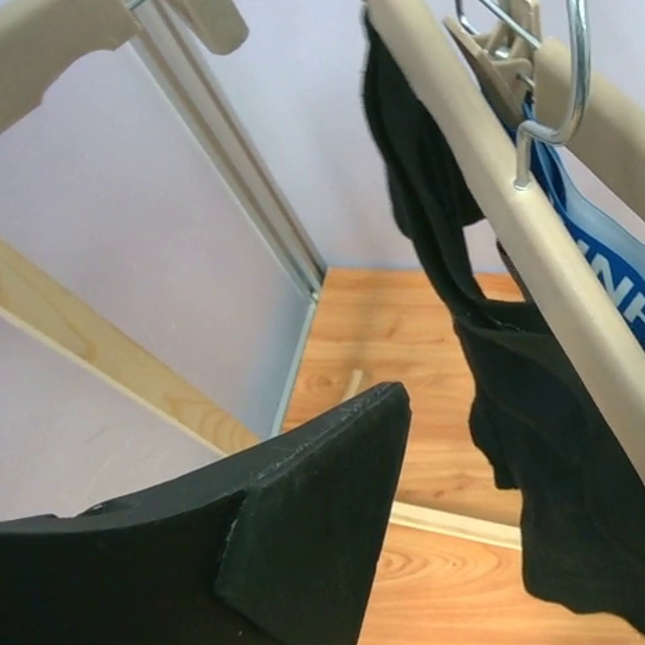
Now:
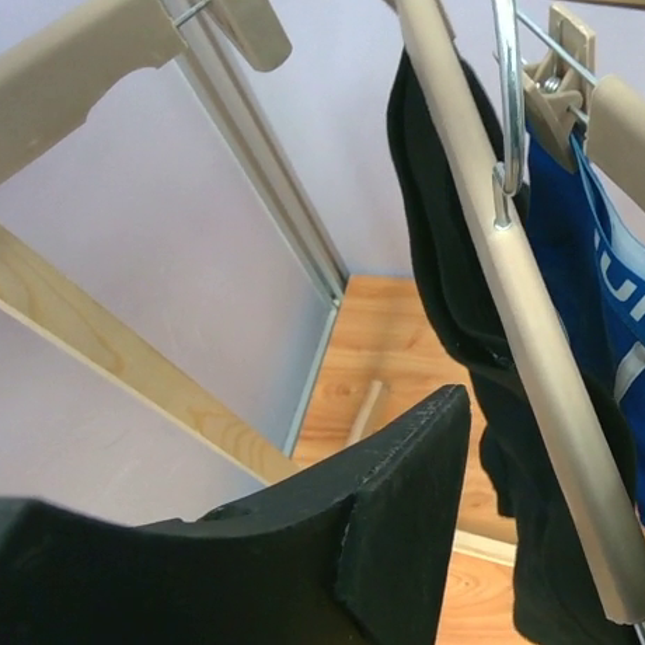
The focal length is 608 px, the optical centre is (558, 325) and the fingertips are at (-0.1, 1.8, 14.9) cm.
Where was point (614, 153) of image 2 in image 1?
[556, 111]
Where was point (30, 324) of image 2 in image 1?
out of view
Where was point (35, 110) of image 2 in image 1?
out of view
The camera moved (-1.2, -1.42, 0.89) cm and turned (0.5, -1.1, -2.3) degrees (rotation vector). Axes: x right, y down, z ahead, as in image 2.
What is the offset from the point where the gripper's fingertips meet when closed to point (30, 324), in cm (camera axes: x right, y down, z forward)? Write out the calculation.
Same point in image 1: out of view, so can't triangulate
Estimated depth: about 26.4 cm
Right of the camera: about -23.4 cm
Down from the camera: about -0.1 cm
Offset = (right, down, depth) - fingertips = (-23.4, -0.1, 26.4) - (-0.1, 1.8, 14.9) = (-23.3, -1.9, 11.5) cm
Between the fingers? no
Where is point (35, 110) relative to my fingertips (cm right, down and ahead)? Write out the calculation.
Same point in image 1: out of view, so can't triangulate
Estimated depth: about 20.8 cm
Right of the camera: about -18.2 cm
Down from the camera: about -7.5 cm
Offset = (right, down, depth) - fingertips = (-18.2, -7.5, 20.8) - (-0.1, 1.8, 14.9) = (-18.1, -9.3, 5.9) cm
Between the fingers? no
